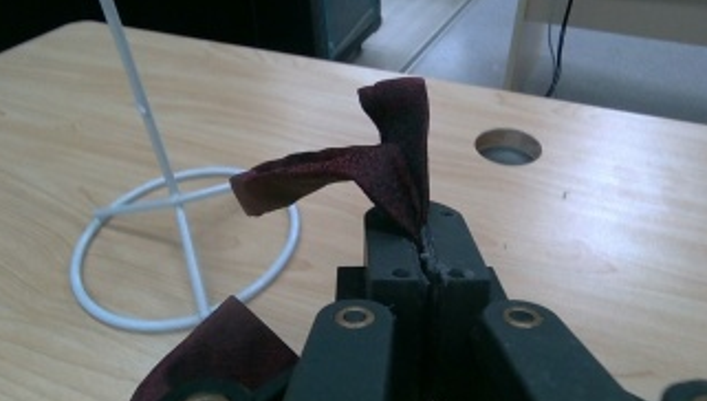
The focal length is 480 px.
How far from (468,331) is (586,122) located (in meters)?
0.349

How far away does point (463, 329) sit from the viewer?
8.0 cm

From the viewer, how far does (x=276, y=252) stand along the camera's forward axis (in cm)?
28.2

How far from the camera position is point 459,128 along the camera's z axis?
371mm

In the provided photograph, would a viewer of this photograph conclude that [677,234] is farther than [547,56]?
No

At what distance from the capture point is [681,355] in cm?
21.9

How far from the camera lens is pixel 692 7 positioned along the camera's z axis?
1.137 metres

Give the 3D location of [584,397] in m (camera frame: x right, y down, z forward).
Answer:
(0.028, 0.024, 0.055)

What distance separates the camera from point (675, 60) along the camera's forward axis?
180.7cm

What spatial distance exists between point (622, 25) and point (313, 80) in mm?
1130

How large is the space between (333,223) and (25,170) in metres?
0.246

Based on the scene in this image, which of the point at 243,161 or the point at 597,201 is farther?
the point at 243,161

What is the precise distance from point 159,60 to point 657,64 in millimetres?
1904

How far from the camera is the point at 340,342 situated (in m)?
0.066

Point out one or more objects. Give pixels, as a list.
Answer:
- dark reddish fabric strap [379,170]

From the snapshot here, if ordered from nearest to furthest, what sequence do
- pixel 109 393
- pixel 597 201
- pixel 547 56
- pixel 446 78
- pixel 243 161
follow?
pixel 109 393
pixel 597 201
pixel 243 161
pixel 547 56
pixel 446 78

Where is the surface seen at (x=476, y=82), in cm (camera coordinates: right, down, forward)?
(45.6, -43.2, 175.9)

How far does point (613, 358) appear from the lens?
0.220 m
